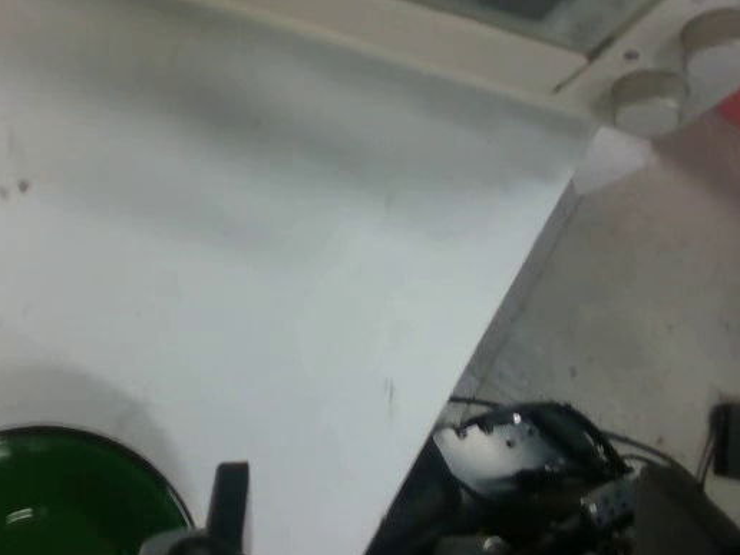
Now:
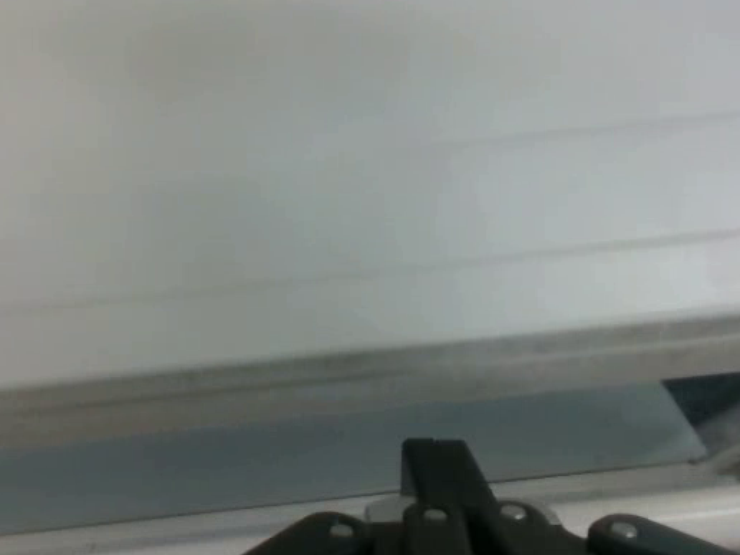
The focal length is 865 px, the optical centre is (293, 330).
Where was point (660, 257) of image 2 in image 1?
out of view
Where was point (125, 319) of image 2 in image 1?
out of view
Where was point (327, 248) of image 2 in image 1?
out of view
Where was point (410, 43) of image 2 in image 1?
out of view
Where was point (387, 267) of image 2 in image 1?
out of view
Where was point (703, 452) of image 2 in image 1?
[603, 36]
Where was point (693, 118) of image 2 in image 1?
out of view
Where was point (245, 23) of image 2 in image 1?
out of view
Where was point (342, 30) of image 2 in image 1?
out of view
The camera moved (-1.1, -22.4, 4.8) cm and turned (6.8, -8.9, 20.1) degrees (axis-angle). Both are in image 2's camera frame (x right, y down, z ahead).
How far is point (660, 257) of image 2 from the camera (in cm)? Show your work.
Match in image 1: out of view, so can't triangulate
Depth ≈ 21.1 cm
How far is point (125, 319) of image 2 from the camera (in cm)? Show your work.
Match in image 1: out of view, so can't triangulate
Depth ≈ 20.8 cm
